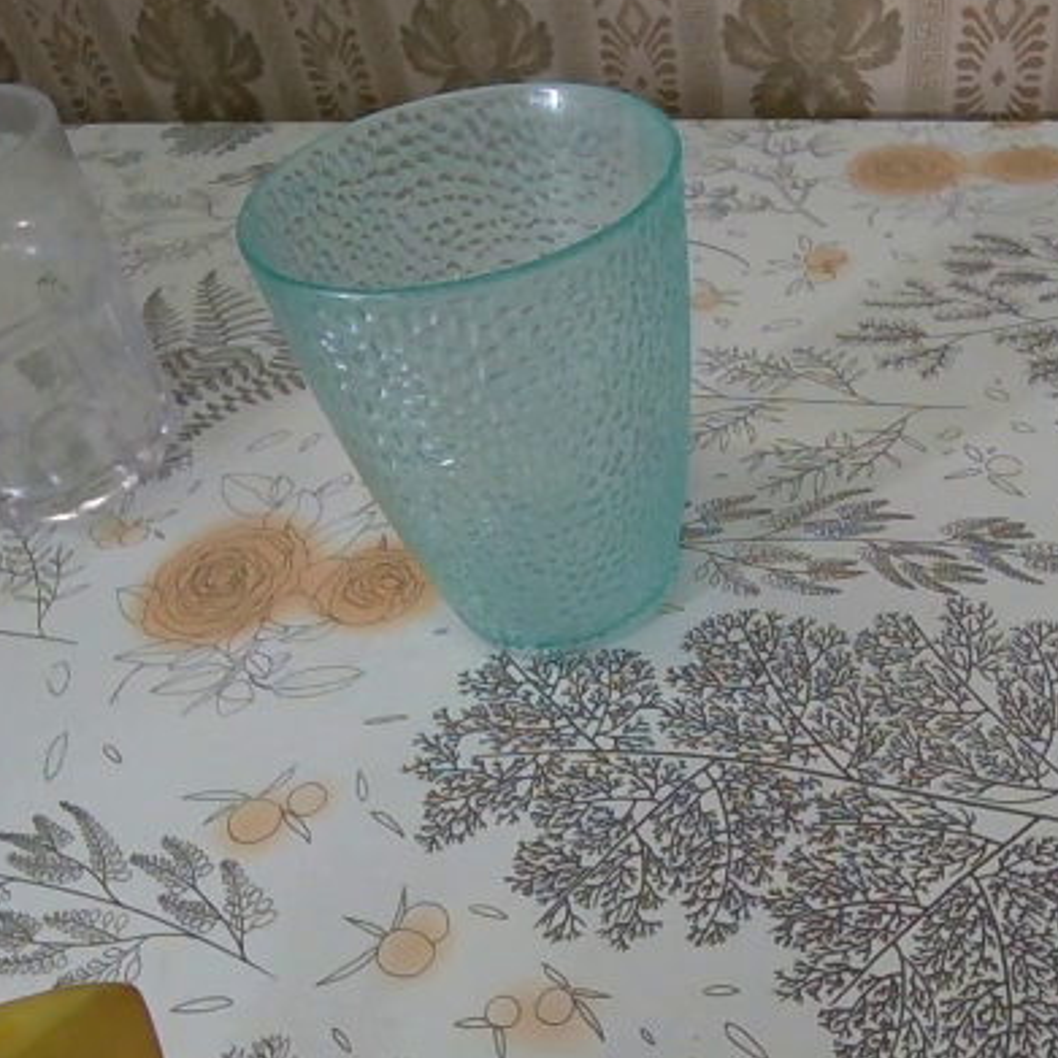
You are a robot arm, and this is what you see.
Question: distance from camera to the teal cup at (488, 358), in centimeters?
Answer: I'd estimate 16.4 centimeters.

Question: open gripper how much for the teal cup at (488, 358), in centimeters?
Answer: Looks like 6.8 centimeters.

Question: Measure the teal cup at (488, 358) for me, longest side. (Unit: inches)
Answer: It comes to about 4.4 inches.

